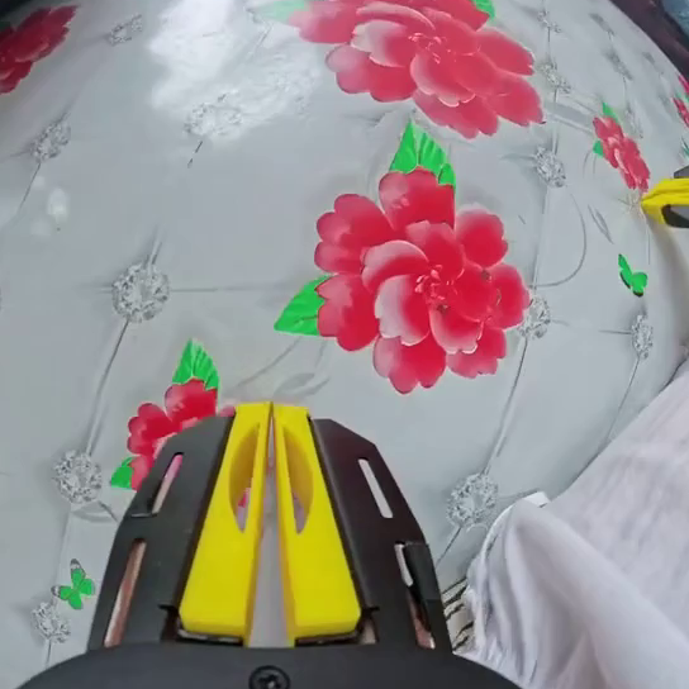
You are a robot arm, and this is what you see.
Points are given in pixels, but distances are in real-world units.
How distant is point <364, 213> from point <485, 183>? Roughly is fine. -> 10 centimeters
Determine the distance from point <245, 95> to point <104, 431>. Roughly is fine. -> 25 centimeters
Depth estimate for point <245, 95>, please. Roughly is fine. -> 22 centimeters
How far back from point <104, 431> is point <490, 352> along the optical axis? Roughly is fine. -> 5 centimeters
Quick one: point <485, 183> nearer the lens than point <255, 204>? Reply YES or NO. -> NO
Looking at this photo, what's the depth of point <247, 297>? Roughly is fine. -> 21 centimeters
Range to point <364, 213>? Roughly is fine. -> 23 centimeters
